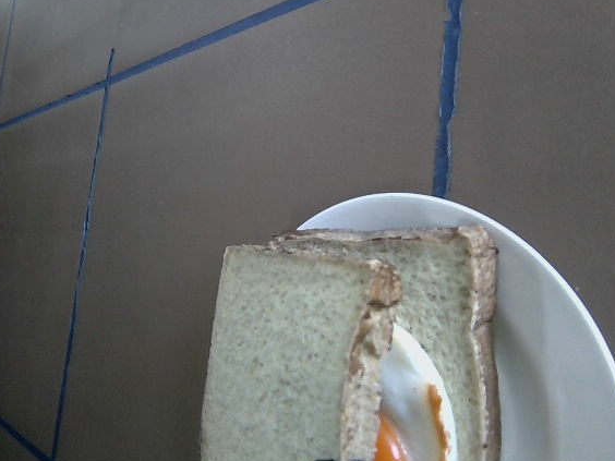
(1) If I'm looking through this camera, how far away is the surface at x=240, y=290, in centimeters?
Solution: 17.4 centimeters
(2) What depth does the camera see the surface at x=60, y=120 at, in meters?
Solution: 0.617 meters
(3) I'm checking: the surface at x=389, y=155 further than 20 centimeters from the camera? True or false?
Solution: true
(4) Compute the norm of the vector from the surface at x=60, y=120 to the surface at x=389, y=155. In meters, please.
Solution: 0.498 meters
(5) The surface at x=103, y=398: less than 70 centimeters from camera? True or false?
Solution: true
